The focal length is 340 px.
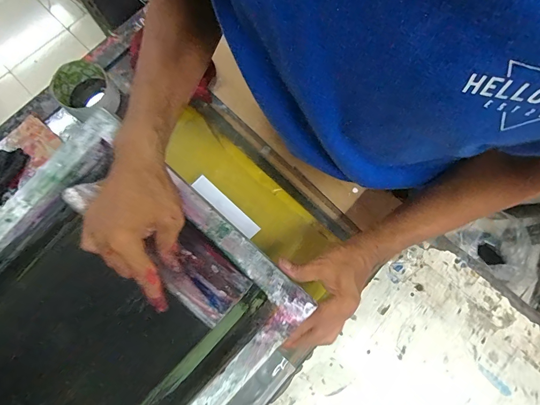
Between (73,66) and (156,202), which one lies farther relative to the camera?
(73,66)

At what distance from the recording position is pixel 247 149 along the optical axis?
52.9 centimetres

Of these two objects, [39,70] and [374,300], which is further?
[39,70]

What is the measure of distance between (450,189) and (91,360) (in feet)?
1.574

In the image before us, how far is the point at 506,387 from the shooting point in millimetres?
460

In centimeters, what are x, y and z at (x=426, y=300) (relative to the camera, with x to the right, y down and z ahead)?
(22.6, 14.1, 48.0)

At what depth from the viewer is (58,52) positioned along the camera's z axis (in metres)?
1.629

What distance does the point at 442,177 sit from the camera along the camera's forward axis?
0.394 m

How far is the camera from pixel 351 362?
18.26 inches

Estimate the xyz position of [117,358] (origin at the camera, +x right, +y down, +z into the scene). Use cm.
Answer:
(-18.7, 19.1, 41.6)

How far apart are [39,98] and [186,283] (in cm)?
41.9

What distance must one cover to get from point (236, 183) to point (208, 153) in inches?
2.65

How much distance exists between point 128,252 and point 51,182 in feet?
0.600

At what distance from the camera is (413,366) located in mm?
463

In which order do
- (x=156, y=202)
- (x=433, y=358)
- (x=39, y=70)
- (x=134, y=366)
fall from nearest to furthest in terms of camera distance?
(x=156, y=202) → (x=134, y=366) → (x=433, y=358) → (x=39, y=70)

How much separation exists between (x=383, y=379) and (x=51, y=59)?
73.74 inches

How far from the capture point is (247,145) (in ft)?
1.735

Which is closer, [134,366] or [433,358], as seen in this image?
[134,366]

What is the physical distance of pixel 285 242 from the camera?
55.1 centimetres

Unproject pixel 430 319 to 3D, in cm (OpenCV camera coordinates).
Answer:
(23.0, 16.7, 47.6)

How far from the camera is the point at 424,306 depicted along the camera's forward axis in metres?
0.480

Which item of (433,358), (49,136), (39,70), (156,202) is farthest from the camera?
(39,70)

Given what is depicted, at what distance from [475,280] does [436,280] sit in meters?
0.058
